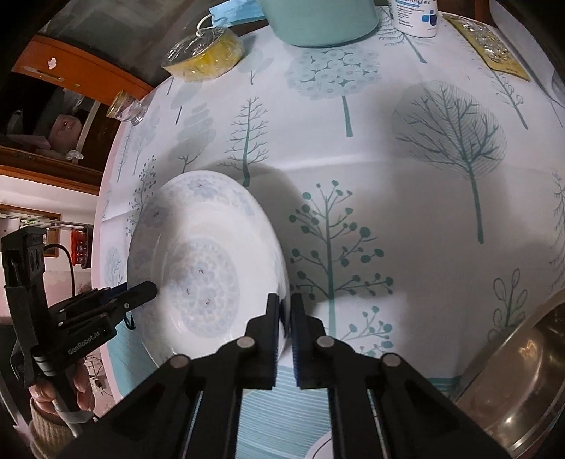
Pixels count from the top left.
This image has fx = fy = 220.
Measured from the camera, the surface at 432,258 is 104mm away.
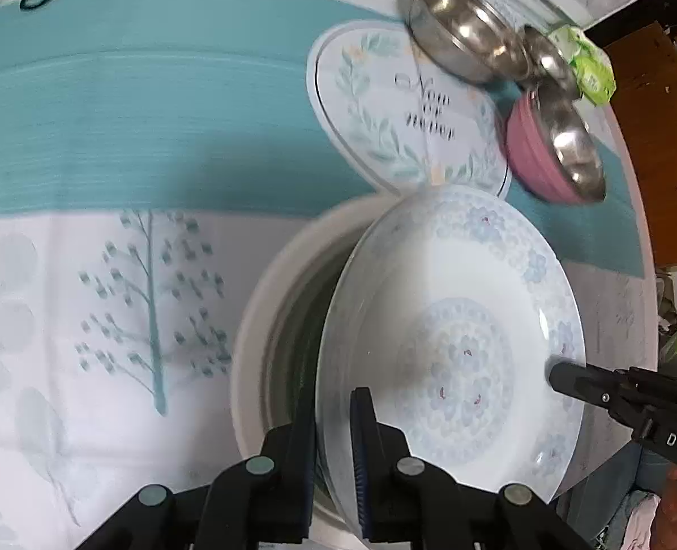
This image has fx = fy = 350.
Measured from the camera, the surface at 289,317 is 168mm away.
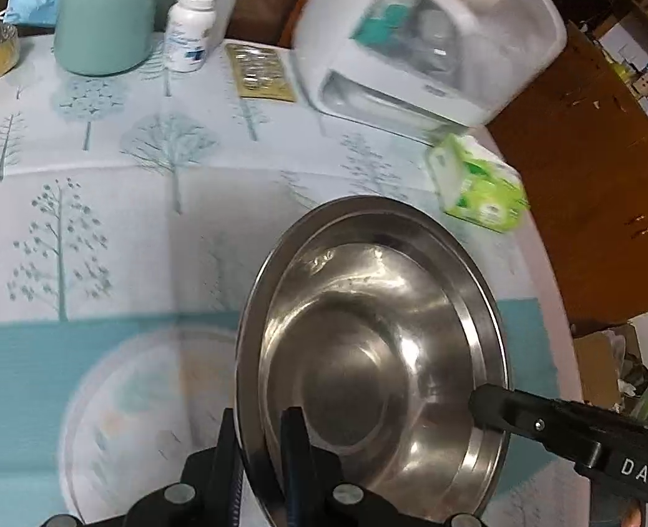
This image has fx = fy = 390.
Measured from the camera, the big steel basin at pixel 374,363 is 174mm away.
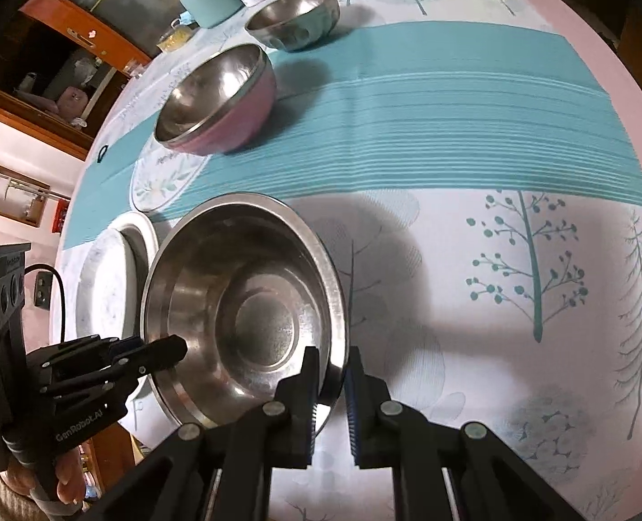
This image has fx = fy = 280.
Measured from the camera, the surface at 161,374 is 148mm away.
